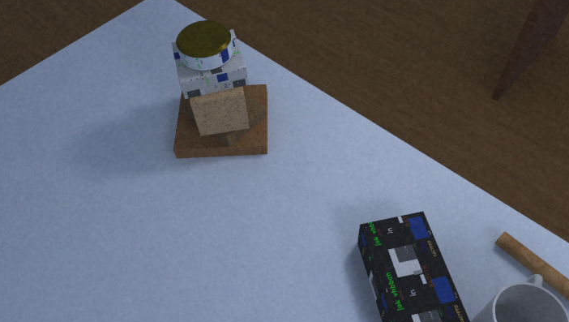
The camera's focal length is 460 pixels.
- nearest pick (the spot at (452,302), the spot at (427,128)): The spot at (452,302).
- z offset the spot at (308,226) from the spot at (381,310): 105 millimetres.
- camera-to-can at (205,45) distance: 702 millimetres.
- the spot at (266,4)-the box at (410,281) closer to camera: The box at (410,281).
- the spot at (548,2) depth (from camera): 1698 millimetres.
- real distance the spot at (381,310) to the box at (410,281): 62 millimetres.
